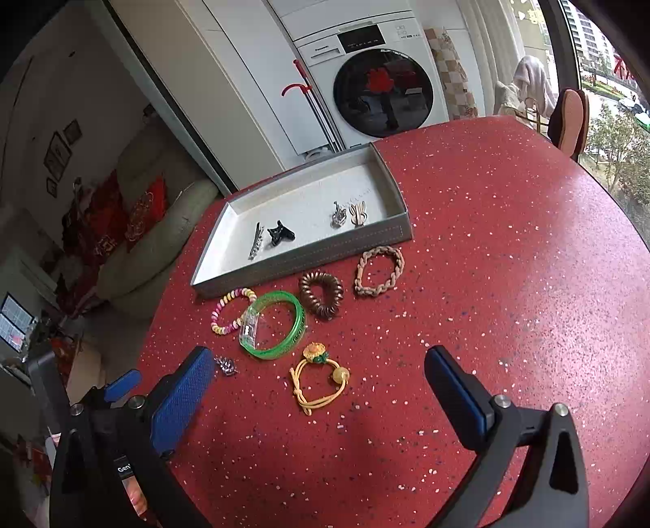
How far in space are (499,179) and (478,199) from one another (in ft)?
0.20

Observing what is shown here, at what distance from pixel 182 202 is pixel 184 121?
1.247ft

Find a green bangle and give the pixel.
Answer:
(276,325)

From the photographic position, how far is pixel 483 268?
194mm

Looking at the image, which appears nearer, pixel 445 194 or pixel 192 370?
pixel 192 370

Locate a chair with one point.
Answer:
[569,118]

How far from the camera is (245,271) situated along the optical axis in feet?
0.94

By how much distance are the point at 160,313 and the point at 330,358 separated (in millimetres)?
350

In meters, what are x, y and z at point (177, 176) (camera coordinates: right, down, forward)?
(-0.835, -0.603, 1.227)

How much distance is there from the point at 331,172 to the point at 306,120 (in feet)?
3.15

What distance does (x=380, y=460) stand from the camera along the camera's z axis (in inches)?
5.48

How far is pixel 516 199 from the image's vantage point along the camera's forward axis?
0.707 feet

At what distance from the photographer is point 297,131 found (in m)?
1.17

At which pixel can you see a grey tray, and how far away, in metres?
(308,255), 0.268 metres

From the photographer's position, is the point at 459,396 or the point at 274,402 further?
the point at 274,402

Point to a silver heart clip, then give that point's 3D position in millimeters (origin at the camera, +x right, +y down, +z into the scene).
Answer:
(228, 365), at (-96, 94, 243)

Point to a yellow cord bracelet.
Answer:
[320, 375]

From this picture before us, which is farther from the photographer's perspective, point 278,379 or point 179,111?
point 179,111

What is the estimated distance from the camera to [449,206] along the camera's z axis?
256 mm

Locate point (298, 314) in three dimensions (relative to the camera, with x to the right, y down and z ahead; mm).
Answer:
(-19, 35, 235)

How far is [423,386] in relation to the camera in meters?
0.16

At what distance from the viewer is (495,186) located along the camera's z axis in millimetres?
242
